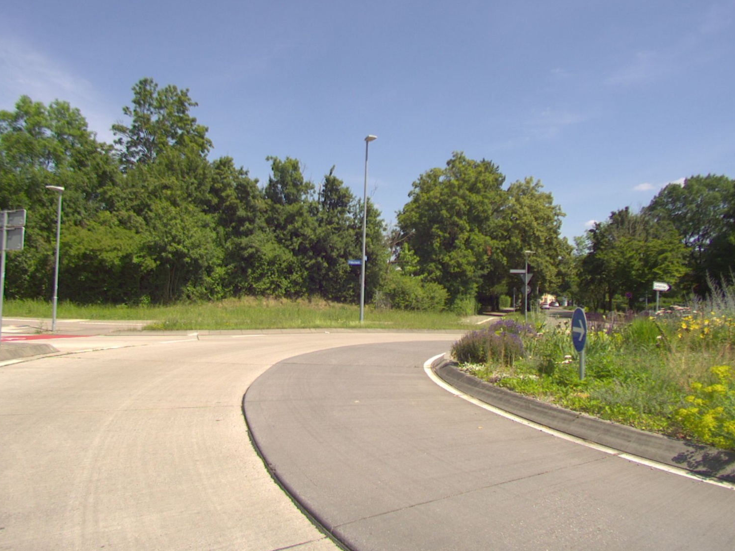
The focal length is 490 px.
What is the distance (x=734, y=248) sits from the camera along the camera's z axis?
4984cm

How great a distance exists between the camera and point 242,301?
97.8 feet

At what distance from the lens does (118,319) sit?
882 inches

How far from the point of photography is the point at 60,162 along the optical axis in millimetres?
39081

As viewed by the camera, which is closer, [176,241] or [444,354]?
[444,354]

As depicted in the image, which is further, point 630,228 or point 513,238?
point 630,228

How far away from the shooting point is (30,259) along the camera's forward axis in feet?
91.2

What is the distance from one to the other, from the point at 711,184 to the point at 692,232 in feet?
18.7

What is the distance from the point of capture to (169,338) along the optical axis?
1617 cm

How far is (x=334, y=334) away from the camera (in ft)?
63.8

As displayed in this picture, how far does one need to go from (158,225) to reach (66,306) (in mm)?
6597

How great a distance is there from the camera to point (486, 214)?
47.8m

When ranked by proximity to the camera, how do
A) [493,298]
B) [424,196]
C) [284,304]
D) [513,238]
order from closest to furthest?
[284,304], [424,196], [513,238], [493,298]

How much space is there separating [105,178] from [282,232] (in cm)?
1237

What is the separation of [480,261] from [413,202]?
8970 mm

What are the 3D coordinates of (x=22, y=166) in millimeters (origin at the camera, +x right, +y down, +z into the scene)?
(-21159, -6485, 28564)

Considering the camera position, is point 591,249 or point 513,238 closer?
point 513,238

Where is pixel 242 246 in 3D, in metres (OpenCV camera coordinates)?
(-7.42, -1.66, 28.53)

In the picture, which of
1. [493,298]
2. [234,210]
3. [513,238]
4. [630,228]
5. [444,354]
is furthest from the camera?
[493,298]

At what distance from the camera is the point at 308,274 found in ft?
105

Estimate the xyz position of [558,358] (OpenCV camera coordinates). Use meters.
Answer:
(2.78, 1.19, 7.50)

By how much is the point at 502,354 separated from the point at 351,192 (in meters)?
27.5

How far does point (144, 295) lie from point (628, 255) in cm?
4576
